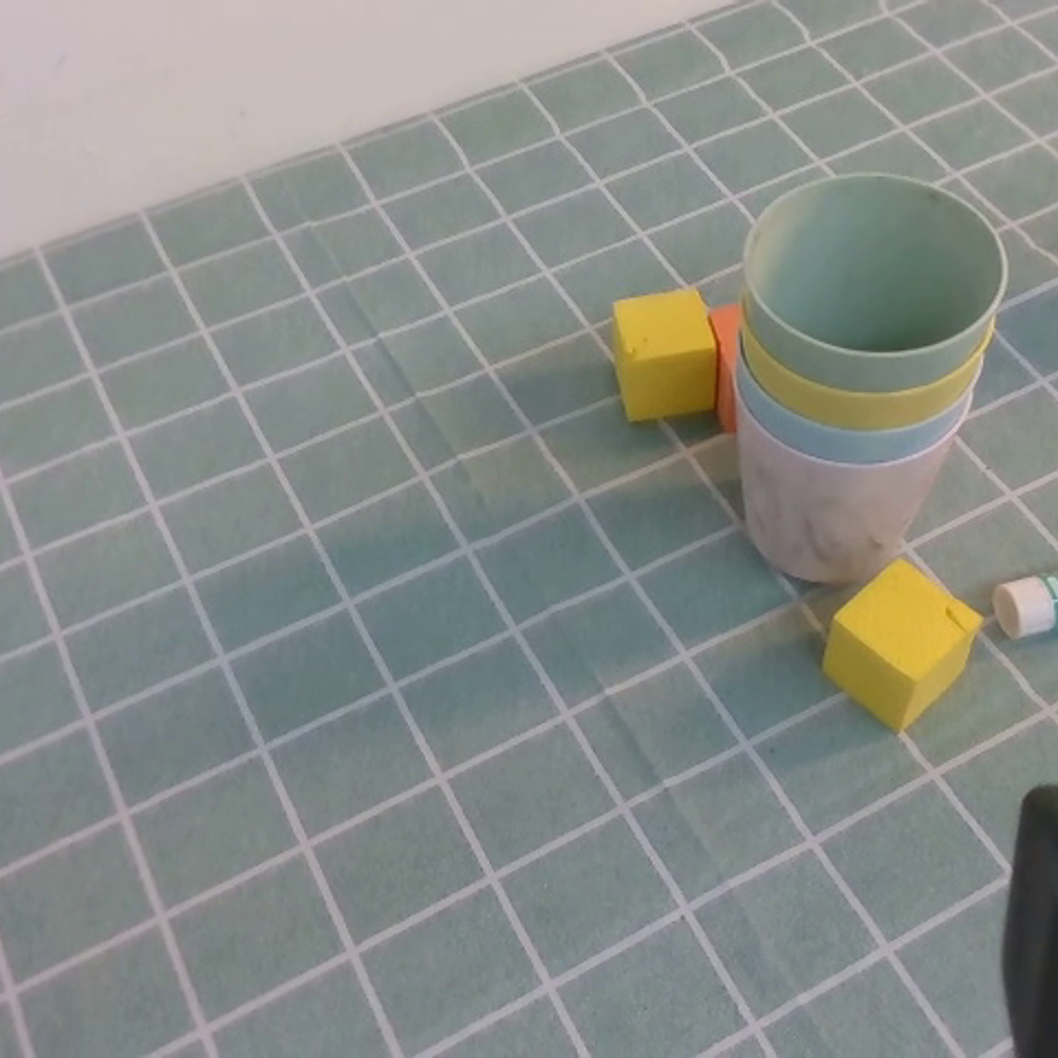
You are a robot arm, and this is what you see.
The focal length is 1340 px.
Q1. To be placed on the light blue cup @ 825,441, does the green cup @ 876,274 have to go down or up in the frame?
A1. down

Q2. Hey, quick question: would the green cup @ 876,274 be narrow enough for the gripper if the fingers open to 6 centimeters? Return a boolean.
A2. false

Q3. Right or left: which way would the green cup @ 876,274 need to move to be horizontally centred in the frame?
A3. left

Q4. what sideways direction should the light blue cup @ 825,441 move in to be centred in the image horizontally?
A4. left

